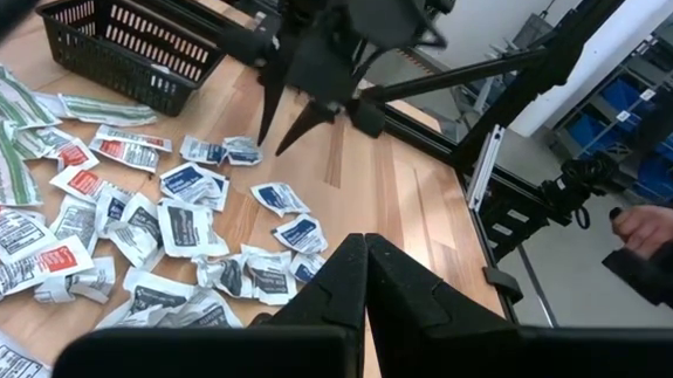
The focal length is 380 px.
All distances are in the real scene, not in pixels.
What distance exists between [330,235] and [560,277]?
250.3cm

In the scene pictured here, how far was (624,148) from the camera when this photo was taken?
64.6 centimetres

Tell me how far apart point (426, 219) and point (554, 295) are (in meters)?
2.12

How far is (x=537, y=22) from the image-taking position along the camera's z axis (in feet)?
11.28

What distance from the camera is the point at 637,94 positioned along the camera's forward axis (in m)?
3.40

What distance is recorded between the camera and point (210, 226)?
1.054ft

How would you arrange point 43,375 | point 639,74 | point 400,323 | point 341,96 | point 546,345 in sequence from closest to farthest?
point 546,345
point 400,323
point 43,375
point 341,96
point 639,74

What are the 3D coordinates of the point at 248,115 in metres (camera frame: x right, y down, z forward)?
(-0.113, -0.094, 0.484)

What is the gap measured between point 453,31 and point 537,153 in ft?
4.53

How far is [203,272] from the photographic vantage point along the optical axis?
28.4cm

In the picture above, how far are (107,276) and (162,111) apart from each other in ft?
0.69

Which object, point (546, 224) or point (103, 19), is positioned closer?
point (103, 19)

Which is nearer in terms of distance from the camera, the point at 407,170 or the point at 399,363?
the point at 399,363

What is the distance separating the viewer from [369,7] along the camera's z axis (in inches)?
11.01

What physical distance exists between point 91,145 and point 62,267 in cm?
12.6

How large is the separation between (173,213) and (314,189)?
17.5cm

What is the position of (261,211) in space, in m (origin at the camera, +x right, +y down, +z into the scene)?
(-0.074, 0.022, 0.373)

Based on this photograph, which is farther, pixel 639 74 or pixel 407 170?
pixel 639 74

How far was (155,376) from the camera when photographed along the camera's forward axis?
0.117 ft

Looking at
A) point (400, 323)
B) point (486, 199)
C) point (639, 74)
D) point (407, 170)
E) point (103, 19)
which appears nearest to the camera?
point (400, 323)

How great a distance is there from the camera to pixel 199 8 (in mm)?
595

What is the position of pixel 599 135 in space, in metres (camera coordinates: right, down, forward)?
(2.461, -0.503, 3.545)

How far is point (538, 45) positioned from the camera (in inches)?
22.00
